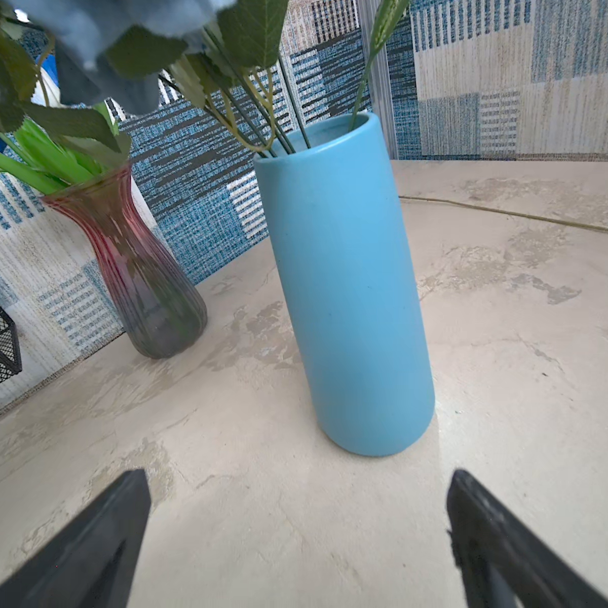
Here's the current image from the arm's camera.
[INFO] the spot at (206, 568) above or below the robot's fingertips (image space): below
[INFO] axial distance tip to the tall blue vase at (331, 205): 10.8 centimetres
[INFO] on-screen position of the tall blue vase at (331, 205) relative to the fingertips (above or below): above
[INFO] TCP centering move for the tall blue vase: 2.0 centimetres right, then 4.8 centimetres up
